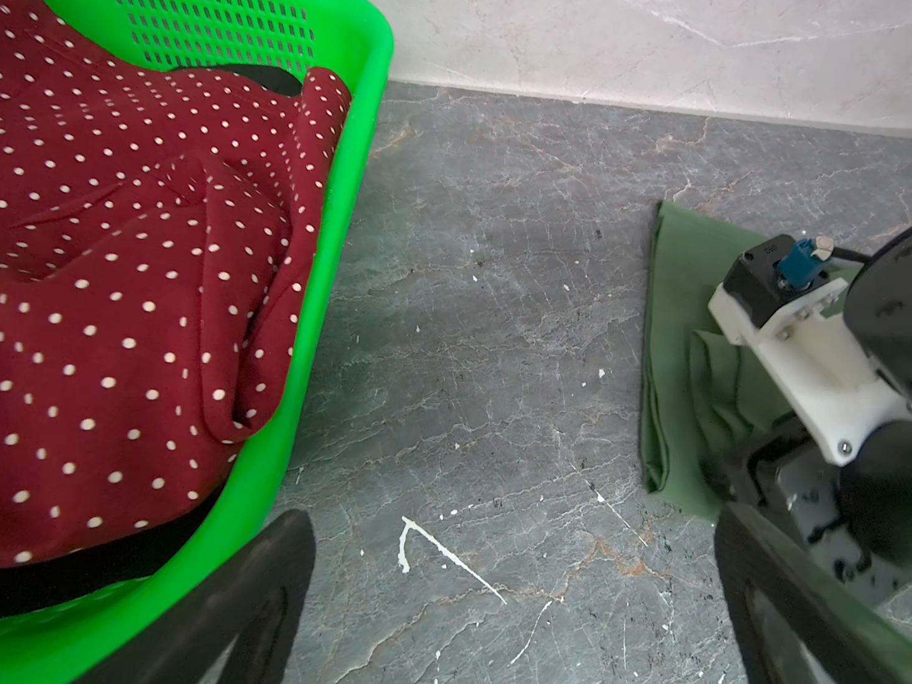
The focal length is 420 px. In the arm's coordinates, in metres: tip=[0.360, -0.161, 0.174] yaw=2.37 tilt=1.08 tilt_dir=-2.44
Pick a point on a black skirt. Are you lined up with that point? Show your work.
Black skirt: pixel (49, 583)
Where the gripper would land if lowered vertically: (460, 581)
Offset right in the image ≈ -0.154 m
Offset up in the image ≈ -0.005 m
Image right, in the arm's axes = (cos(yaw), sin(yaw)) = (cos(2.37), sin(2.37)) = (-0.717, 0.697)
Image up, in the arm's axes = (-sin(yaw), cos(yaw)) = (-0.697, -0.717)
Move = offset right × image right + offset up × image up = -0.154 × (-0.717, 0.697) + (-0.005) × (-0.697, -0.717) = (0.114, -0.104) m
Target = tip + move = (0.360, -0.161) + (0.114, -0.104) = (0.474, -0.265) m
Length of the move = √(0.114² + (-0.104)²) = 0.154 m
Lined up (within 0.02 m)? 0.154 ≥ 0.02, so no
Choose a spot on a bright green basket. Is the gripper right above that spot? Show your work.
Bright green basket: pixel (326, 270)
Where the gripper would land if lowered vertically: (460, 581)
Offset right in the image ≈ -0.076 m
Offset up in the image ≈ 0.105 m
Image right, in the arm's axes = (cos(yaw), sin(yaw)) = (cos(2.37), sin(2.37)) = (-0.717, 0.697)
Image up, in the arm's axes = (-sin(yaw), cos(yaw)) = (-0.697, -0.717)
Move = offset right × image right + offset up × image up = -0.076 × (-0.717, 0.697) + 0.105 × (-0.697, -0.717) = (-0.019, -0.128) m
Target = tip + move = (0.360, -0.161) + (-0.019, -0.128) = (0.341, -0.289) m
Length of the move = √((-0.019)² + (-0.128)²) = 0.129 m
Lined up (within 0.02 m)? 0.129 ≥ 0.02, so no
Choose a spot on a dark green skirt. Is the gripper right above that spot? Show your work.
Dark green skirt: pixel (672, 335)
Where the gripper would land if lowered vertically: (460, 581)
Offset right in the image ≈ 0.151 m
Offset up in the image ≈ 0.151 m
Image right, in the arm's axes = (cos(yaw), sin(yaw)) = (cos(2.37), sin(2.37)) = (-0.717, 0.697)
Image up, in the arm's axes = (-sin(yaw), cos(yaw)) = (-0.697, -0.717)
Move = offset right × image right + offset up × image up = 0.151 × (-0.717, 0.697) + 0.151 × (-0.697, -0.717) = (-0.214, -0.003) m
Target = tip + move = (0.360, -0.161) + (-0.214, -0.003) = (0.146, -0.164) m
Length of the move = √((-0.214)² + (-0.003)²) = 0.214 m
Lined up (within 0.02 m)? 0.214 ≥ 0.02, so no
